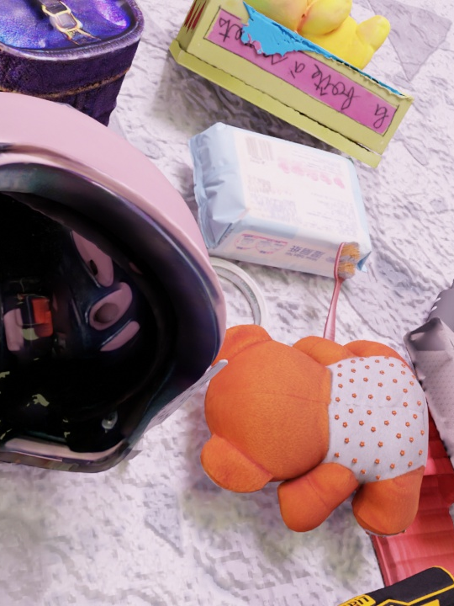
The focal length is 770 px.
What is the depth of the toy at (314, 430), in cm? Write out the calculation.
Opposite edges: (203, 446), (429, 446)
True size ≈ 17.1 cm
Apparent size = 429 - 203 = 226 px
Distance = focal length * true size / apparent size = 770 * 17.1 / 226 = 58.3 cm
